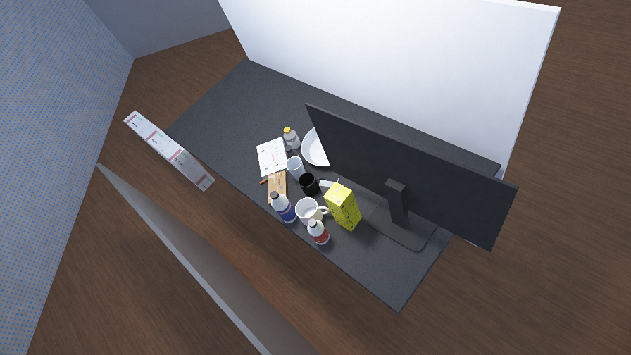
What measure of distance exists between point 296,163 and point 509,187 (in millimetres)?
871

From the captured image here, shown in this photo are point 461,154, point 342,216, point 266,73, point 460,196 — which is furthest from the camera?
point 266,73

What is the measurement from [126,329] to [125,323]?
0.04m

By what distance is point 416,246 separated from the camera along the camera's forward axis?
1141 millimetres

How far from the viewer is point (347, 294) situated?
2.00 metres

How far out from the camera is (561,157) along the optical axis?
209.0cm

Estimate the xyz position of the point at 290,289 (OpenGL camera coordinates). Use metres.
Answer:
(-0.158, -0.708, -2.108)

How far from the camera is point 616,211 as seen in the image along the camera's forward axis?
184.3 cm

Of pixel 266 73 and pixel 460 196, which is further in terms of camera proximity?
pixel 266 73

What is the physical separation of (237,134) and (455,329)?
59.73 inches

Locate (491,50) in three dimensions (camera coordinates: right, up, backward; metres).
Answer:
(0.494, 0.356, -0.936)

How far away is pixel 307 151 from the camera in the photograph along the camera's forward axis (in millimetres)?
1491

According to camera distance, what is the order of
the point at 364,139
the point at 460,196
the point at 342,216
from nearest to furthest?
the point at 460,196 < the point at 364,139 < the point at 342,216

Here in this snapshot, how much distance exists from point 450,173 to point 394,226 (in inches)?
18.11

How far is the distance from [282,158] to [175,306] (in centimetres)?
146.5

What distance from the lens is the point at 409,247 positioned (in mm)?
1145

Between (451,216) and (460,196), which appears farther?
(451,216)

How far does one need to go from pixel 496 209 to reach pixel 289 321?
1568mm

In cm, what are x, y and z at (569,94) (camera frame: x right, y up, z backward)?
(175.7, 57.7, -231.5)

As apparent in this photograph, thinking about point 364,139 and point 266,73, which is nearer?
point 364,139

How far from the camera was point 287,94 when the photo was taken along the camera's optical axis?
1.76 m

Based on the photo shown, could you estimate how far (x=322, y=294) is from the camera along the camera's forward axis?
2036 mm

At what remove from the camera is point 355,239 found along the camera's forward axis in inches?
48.22
